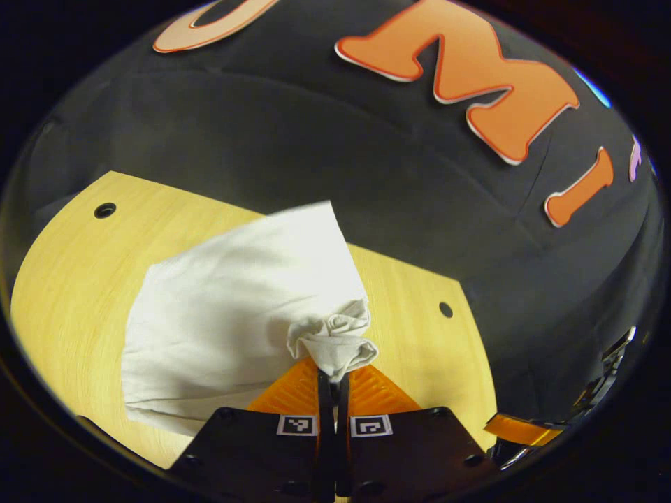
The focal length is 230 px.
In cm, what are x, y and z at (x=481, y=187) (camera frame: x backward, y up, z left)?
(-34.8, 14.2, -28.2)

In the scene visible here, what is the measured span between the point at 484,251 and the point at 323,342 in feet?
1.897

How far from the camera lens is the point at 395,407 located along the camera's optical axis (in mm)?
70

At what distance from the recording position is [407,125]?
0.271m

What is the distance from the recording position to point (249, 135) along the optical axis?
0.939 feet

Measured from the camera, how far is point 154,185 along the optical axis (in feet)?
1.295

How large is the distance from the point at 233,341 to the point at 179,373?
8.4cm

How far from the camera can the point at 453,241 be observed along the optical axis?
19.43 inches

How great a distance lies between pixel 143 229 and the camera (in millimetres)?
329

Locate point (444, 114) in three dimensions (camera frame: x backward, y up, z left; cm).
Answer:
(-24.4, 23.3, -16.1)

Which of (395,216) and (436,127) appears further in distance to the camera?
(395,216)

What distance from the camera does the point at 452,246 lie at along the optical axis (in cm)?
51.1

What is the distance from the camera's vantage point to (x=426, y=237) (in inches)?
19.20

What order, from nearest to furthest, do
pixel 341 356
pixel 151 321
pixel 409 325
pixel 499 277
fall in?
pixel 341 356, pixel 151 321, pixel 409 325, pixel 499 277

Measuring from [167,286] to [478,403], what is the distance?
70.4cm

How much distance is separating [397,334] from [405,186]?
1.106ft

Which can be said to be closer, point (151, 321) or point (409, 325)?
point (151, 321)
